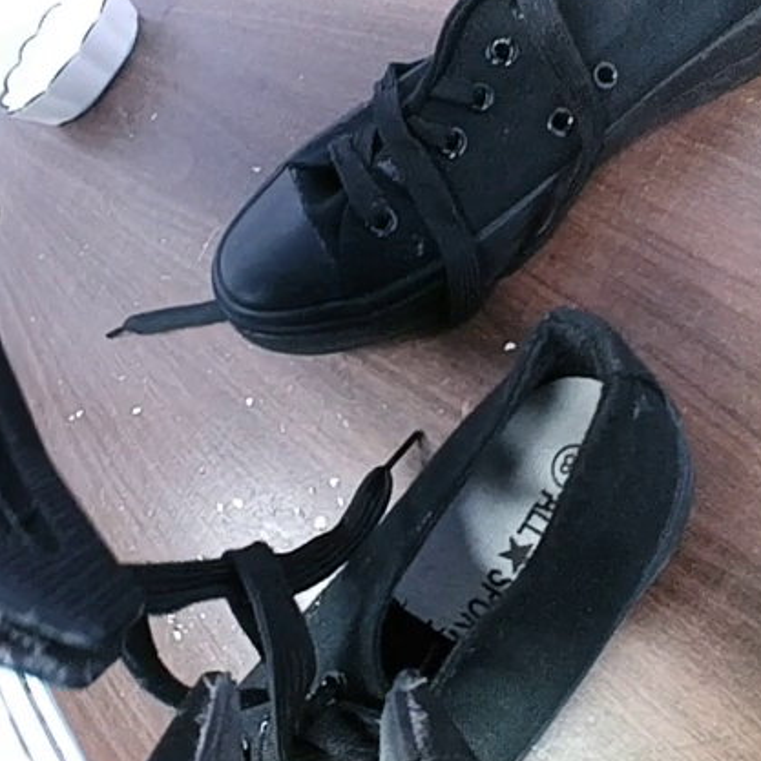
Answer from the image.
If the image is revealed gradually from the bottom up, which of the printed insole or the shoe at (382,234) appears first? the printed insole
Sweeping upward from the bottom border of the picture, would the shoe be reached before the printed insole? no
